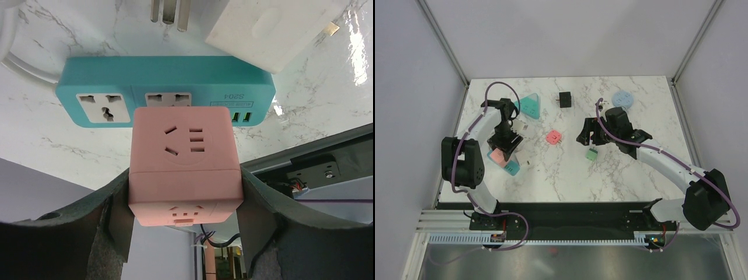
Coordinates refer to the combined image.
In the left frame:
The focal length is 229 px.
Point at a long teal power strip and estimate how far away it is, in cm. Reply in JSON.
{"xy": [93, 73], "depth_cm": 16.1}
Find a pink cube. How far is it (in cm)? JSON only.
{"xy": [185, 157], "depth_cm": 12.0}
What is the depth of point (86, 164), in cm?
31.5
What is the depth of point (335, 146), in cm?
28.8
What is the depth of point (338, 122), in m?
0.245
